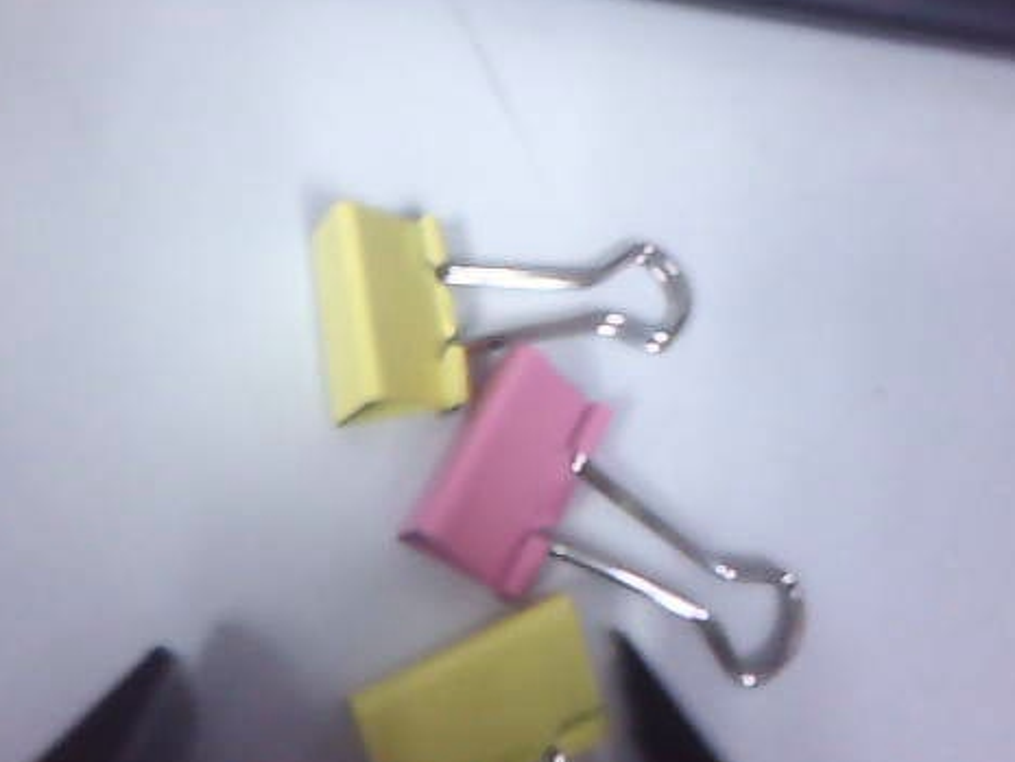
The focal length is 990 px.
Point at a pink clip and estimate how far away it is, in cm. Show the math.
Position in the image: (485, 516)
Edge pixels: (460, 569), (566, 383)
Size in the image = sqrt((566 - 460)**2 + (569 - 383)**2) = 214 px
Real size ~ 2.5 cm
Distance = focal length * real size / size in the image = 990 * 2.5 / 214 = 11.6 cm
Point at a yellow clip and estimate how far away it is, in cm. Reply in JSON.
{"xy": [472, 717], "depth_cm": 10.1}
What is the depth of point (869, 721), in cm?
11.4
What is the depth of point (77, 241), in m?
0.118
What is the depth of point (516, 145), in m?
0.134
